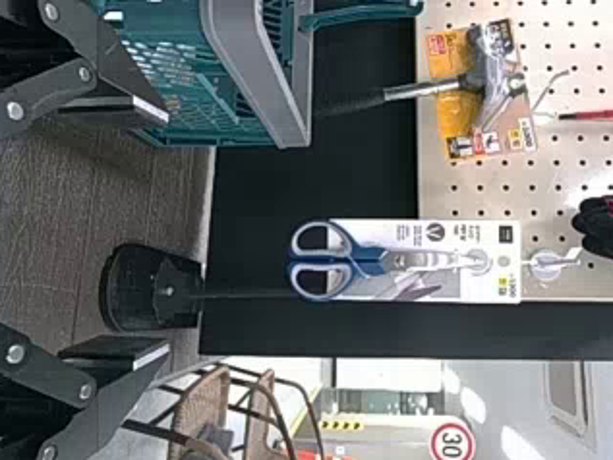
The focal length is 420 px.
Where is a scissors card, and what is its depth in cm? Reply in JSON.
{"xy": [437, 261], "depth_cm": 41.9}
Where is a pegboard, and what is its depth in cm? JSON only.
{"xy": [612, 145], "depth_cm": 47.6}
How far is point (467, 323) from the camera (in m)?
0.519
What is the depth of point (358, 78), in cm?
53.1
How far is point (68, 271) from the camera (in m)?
0.396
